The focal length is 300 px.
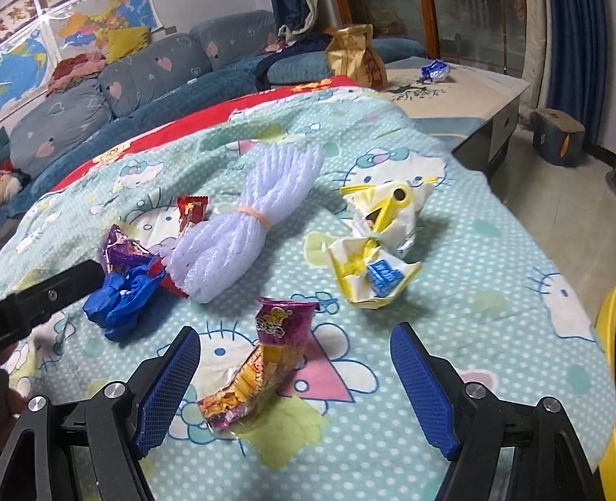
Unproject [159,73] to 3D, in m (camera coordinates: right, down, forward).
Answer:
(-1.231, -1.516, 1.952)

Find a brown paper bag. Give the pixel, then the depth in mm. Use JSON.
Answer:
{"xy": [356, 55], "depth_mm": 819}

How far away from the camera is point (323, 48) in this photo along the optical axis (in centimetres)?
172.6

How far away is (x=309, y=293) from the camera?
0.178m

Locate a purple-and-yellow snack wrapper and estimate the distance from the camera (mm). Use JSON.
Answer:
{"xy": [265, 364], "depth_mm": 132}

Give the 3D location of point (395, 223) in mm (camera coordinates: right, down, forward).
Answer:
(52, -16, 172)

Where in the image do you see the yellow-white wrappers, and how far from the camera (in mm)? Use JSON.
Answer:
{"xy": [377, 250], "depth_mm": 155}

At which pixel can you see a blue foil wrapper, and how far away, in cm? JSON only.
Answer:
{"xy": [436, 71], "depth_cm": 92.5}

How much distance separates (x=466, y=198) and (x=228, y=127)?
28.8 cm

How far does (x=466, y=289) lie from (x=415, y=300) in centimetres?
3.3

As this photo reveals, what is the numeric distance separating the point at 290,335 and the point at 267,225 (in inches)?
3.62

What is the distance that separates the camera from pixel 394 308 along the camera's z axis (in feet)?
0.521

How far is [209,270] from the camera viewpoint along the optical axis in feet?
0.555

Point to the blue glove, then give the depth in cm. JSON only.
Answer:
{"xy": [123, 300], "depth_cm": 17.8}

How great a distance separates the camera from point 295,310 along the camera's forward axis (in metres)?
0.137

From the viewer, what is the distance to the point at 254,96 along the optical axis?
21.92 inches

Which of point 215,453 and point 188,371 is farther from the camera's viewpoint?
point 215,453

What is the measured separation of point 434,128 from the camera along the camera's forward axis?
0.647 m

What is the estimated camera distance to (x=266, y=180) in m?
0.223

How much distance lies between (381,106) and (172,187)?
273mm

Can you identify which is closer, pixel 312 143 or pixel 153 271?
pixel 153 271

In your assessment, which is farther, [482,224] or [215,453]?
[482,224]
